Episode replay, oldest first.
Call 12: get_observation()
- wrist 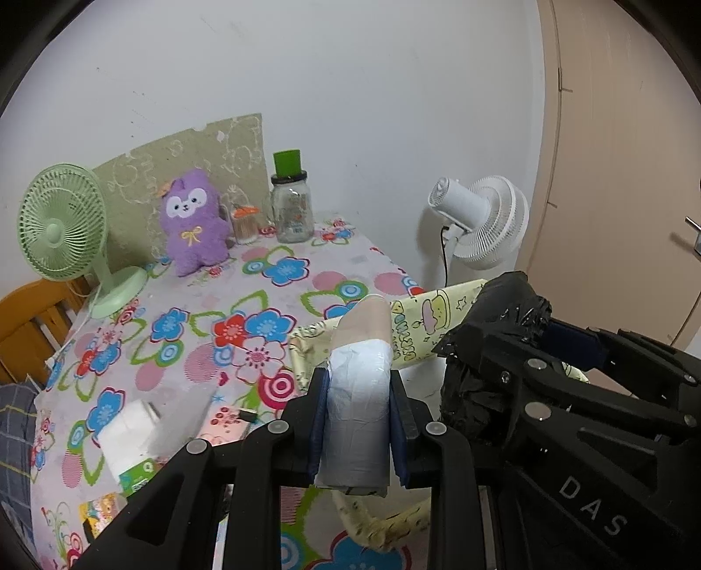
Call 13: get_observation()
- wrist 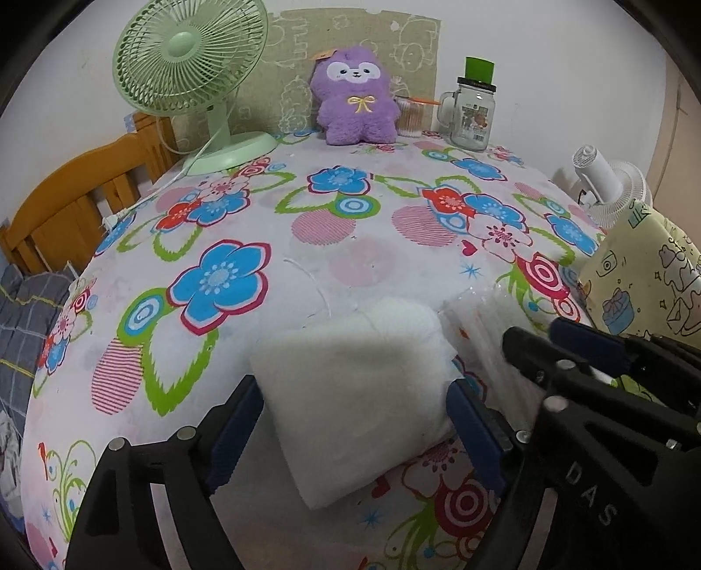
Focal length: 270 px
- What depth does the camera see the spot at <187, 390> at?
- Around 12.5 cm.
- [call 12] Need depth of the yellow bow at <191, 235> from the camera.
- Maybe 44.2 cm.
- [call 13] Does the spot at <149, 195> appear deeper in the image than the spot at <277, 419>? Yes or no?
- Yes.
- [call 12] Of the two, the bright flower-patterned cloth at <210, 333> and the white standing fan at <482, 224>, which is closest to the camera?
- The bright flower-patterned cloth is closer to the camera.
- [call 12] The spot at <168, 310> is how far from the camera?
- The depth is 38.1 cm.
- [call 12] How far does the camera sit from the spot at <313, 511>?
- 17.5 cm.
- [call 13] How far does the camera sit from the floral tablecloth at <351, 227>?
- Close to 21.9 cm.
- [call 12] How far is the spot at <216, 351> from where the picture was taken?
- The camera is 31.5 cm from the spot at <216, 351>.
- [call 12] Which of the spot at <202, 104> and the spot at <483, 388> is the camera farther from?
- The farther one is the spot at <202, 104>.
